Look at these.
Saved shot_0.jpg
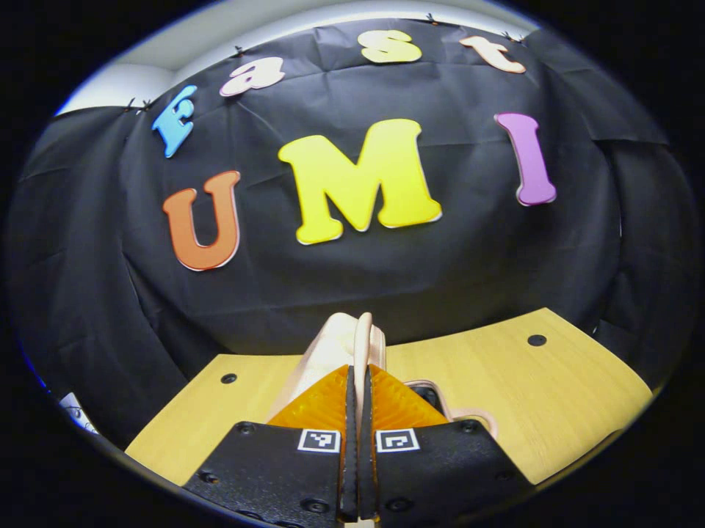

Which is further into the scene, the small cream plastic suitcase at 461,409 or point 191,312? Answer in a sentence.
Given the small cream plastic suitcase at 461,409 and point 191,312, the farther one from the lens is point 191,312.
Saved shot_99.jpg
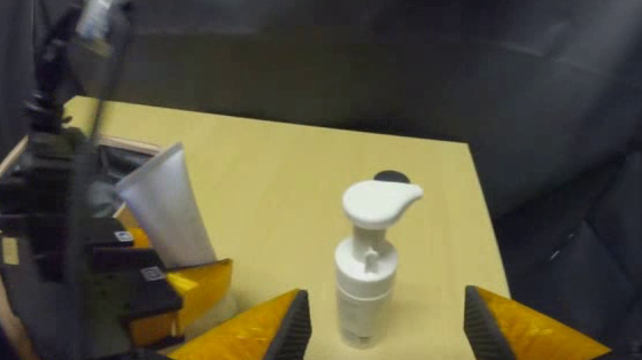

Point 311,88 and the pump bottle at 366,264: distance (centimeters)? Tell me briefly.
Point 311,88 and the pump bottle at 366,264 are 46.6 cm apart.
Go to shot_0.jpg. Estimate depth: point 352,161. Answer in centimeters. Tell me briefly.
The depth of point 352,161 is 49.1 cm.
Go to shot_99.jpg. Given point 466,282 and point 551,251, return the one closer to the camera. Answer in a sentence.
In the depth comparison of point 466,282 and point 551,251, the closer one is point 466,282.
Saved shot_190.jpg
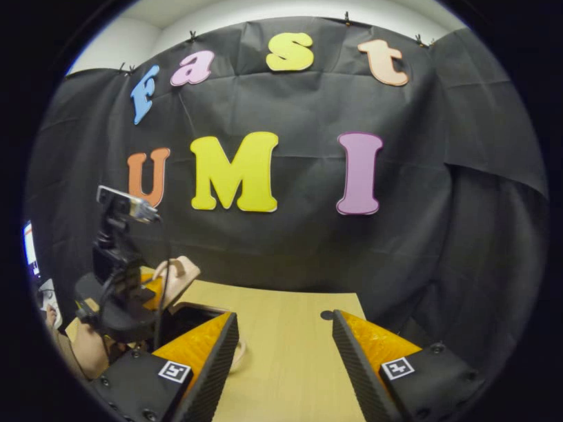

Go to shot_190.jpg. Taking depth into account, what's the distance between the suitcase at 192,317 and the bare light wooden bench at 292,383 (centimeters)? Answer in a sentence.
Between the suitcase at 192,317 and the bare light wooden bench at 292,383, the distance is 42.2 cm.
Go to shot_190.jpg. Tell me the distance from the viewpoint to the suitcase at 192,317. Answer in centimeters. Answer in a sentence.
From the lens, the suitcase at 192,317 is about 61.7 cm away.
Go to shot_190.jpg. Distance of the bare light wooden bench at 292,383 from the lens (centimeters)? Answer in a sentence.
From where the picture was taken, the bare light wooden bench at 292,383 is about 37.0 cm away.
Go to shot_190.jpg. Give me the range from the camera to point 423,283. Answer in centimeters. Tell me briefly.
The camera depth at point 423,283 is 76.2 cm.
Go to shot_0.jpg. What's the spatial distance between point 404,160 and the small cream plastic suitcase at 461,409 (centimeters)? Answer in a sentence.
The real-world distance between point 404,160 and the small cream plastic suitcase at 461,409 is approximately 57.9 cm.
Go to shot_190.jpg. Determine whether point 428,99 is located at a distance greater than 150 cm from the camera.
No.
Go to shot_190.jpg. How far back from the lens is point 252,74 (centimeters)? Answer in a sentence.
From where the picture was taken, point 252,74 is about 71.4 cm away.
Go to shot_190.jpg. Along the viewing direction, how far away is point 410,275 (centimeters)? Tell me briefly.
Along the camera's viewing axis, point 410,275 is 76.1 cm out.
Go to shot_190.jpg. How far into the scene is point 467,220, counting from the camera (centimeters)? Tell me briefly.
Point 467,220 lies at roughly 62.2 cm from the camera.
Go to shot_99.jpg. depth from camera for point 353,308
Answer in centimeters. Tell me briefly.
Point 353,308 lies at roughly 26.3 cm from the camera.
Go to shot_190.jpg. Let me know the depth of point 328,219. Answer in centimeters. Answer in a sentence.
Judging by eye, point 328,219 is 75.8 cm from the camera.
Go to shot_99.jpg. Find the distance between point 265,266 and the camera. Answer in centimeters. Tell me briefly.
From the lens, point 265,266 is about 40.8 cm away.
